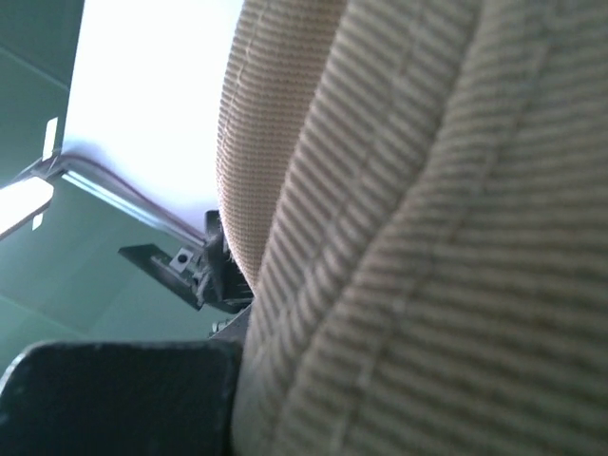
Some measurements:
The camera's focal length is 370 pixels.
the surface at (325, 120) depth from viewpoint ... 2.6in
the surface at (26, 206) observed depth ... 28.0in
the surface at (67, 334)–the surface at (55, 107) distance ... 48.0in
depth of the surface at (67, 334) ... 68.9in
lens-to-surface at (397, 44) distance ... 2.4in
